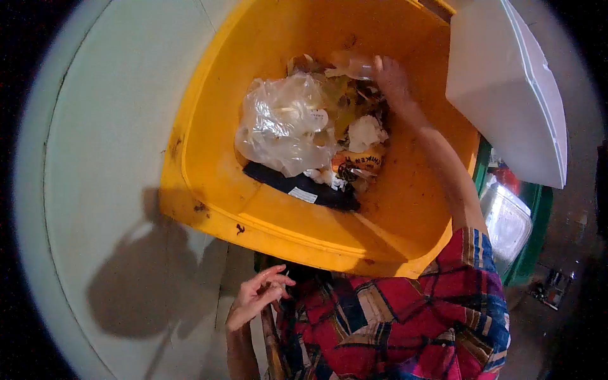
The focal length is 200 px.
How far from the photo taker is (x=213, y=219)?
0.910ft

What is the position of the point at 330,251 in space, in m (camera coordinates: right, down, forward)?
(0.029, 0.097, 0.302)

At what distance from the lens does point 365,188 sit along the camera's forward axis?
2.381 ft

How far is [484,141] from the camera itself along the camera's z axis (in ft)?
1.02

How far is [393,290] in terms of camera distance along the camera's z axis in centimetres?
22.6

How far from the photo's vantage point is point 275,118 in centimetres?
45.2

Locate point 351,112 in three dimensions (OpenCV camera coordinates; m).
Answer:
(0.145, -0.290, 0.675)

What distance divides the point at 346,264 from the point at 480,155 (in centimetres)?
38.8

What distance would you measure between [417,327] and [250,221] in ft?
0.88

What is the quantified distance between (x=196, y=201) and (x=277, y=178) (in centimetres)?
34.7

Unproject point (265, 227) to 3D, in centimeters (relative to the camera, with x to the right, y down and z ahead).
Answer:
(-7.1, 5.6, 29.0)

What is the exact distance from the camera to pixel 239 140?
0.49 m

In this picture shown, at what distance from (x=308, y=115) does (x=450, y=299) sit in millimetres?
486

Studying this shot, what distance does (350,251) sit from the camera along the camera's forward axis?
0.32 m

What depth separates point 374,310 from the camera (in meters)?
0.21

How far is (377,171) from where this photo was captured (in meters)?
0.69
